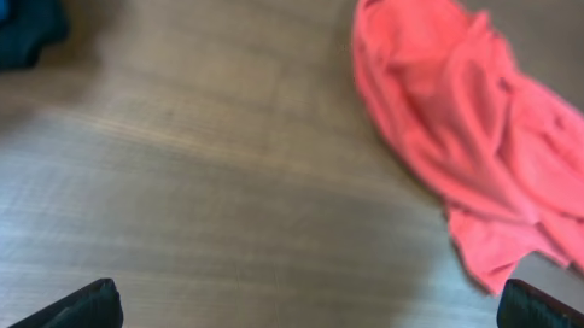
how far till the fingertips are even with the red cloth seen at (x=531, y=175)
0.278 m.
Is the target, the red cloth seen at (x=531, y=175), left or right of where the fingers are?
Right.
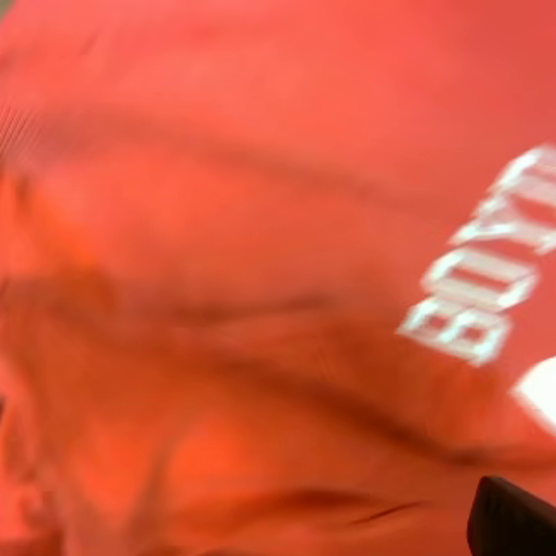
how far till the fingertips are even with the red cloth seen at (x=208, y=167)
0.118 m.
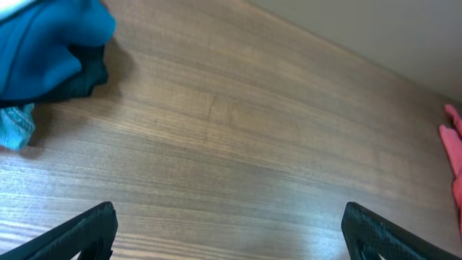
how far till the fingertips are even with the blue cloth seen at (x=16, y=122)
0.137 m.
